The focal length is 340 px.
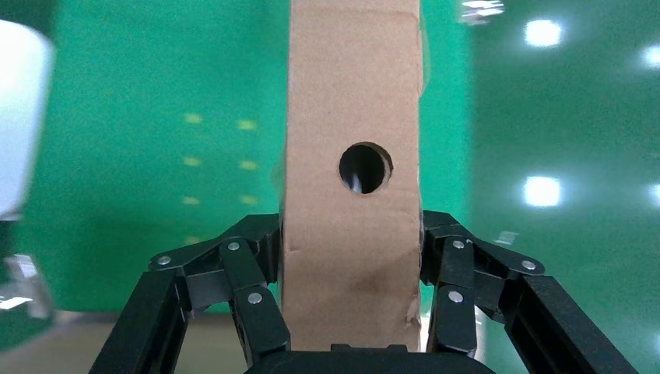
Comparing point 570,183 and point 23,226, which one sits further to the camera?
point 570,183

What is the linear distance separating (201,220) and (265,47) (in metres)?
0.247

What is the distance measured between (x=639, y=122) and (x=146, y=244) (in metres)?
0.831

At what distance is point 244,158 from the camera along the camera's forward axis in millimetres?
445

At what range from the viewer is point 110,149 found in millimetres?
424

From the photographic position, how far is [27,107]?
419 mm

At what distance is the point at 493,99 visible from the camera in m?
0.570

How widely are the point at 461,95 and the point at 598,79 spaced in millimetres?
278

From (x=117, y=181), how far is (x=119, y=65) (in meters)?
0.152

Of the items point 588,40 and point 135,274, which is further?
point 588,40

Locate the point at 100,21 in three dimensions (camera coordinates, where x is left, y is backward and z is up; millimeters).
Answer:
(301, -436, 220)

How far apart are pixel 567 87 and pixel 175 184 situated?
2.177 ft

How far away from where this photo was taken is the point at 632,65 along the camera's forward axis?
624mm

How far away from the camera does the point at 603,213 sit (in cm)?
58.6

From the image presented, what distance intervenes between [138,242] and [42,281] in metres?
0.114

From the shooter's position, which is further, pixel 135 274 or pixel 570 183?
pixel 570 183

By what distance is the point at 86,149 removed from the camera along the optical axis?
16.51 inches

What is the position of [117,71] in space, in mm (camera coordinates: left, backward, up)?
(277, -435, 154)

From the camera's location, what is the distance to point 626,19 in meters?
0.633

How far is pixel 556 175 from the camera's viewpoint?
22.75 inches

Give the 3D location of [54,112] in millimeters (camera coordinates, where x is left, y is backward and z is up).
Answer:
(346, -418, 97)
